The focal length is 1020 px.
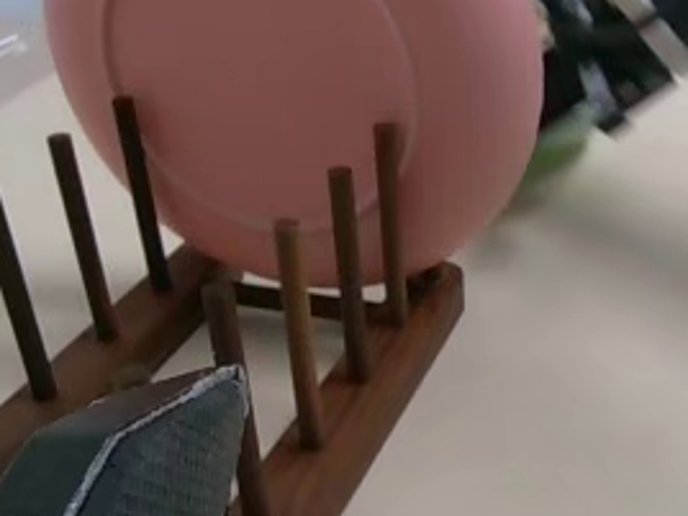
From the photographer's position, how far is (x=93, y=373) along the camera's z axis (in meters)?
0.369

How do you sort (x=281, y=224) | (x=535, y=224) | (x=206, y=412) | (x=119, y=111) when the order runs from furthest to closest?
(x=535, y=224), (x=119, y=111), (x=281, y=224), (x=206, y=412)

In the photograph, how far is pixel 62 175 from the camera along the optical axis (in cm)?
35.7

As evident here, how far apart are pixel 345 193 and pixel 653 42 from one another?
169mm

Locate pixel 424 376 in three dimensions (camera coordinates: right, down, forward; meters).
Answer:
(0.030, 0.045, 0.376)

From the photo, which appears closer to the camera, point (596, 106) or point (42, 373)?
point (42, 373)

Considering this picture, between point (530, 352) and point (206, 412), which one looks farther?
point (530, 352)

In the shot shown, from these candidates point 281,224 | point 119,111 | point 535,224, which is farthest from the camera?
point 535,224

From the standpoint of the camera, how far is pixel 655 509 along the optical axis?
0.987ft

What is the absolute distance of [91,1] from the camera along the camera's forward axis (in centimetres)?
37.3

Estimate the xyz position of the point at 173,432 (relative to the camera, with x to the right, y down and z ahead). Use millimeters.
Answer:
(-14, 15, 87)

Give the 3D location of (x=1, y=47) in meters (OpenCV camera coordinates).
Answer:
(-0.243, -0.150, 0.780)

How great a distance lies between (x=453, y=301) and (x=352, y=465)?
103mm

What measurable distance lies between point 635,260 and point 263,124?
0.177 metres

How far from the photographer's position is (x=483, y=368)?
379mm

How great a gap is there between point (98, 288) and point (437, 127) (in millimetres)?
133

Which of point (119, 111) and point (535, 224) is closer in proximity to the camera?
point (119, 111)

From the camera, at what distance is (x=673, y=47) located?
0.426 metres

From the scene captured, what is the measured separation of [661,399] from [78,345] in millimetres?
212

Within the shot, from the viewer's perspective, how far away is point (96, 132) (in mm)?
405

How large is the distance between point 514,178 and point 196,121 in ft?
0.384

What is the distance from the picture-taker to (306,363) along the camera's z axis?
309 millimetres

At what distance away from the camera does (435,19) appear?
32.7cm
